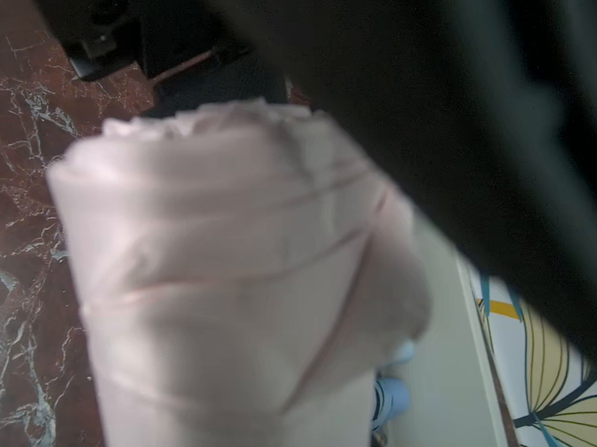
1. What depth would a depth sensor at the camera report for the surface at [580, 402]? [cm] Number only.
50.7
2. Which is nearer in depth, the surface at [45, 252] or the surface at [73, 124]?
surface at [45, 252]
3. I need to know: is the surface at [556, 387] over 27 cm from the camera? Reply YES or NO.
YES
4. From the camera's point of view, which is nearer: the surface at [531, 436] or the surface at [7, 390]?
surface at [7, 390]
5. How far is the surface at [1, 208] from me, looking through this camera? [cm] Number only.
26.0
